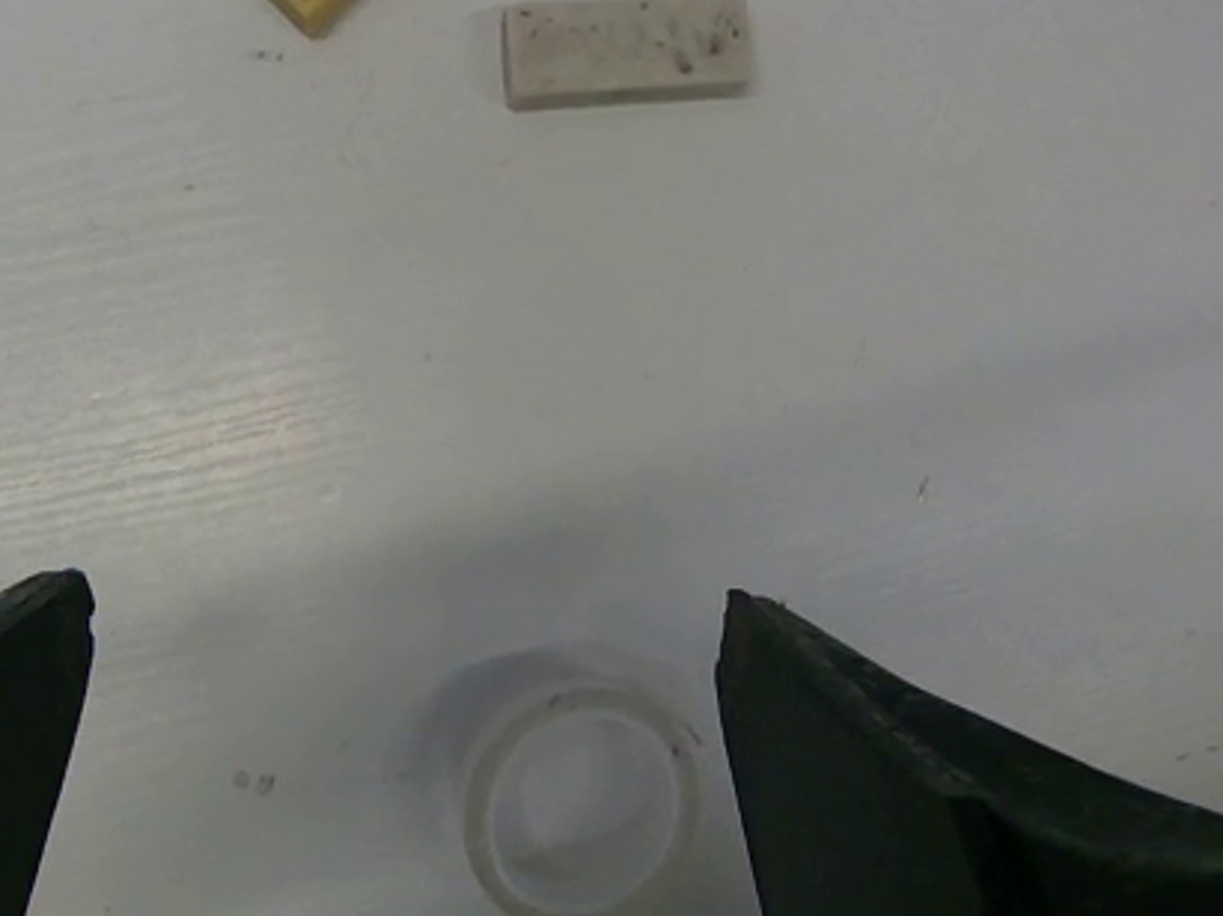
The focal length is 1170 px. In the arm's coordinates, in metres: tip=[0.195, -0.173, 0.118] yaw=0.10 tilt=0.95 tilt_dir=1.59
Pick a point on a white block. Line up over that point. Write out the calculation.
White block: pixel (659, 46)
Spot straight below the gripper: (366, 585)
Gap right in the picture ≈ 0.062 m
Gap up in the picture ≈ 0.117 m
Picture right, in the arm's axes = (cos(yaw), sin(yaw)) = (cos(0.10), sin(0.10)) = (0.995, 0.100)
Picture up, in the arm's axes = (-sin(yaw), cos(yaw)) = (-0.100, 0.995)
Move = gap right * picture right + gap up * picture up = 0.062 * (0.995, 0.100) + 0.117 * (-0.100, 0.995) = (0.050, 0.123) m
New position = tip + move = (0.195, -0.173) + (0.050, 0.123) = (0.245, -0.050) m
Length of the move = sqrt(0.050^2 + 0.123^2) = 0.133 m
Already lined up (within 0.02 m)? 0.133 >= 0.02, so no
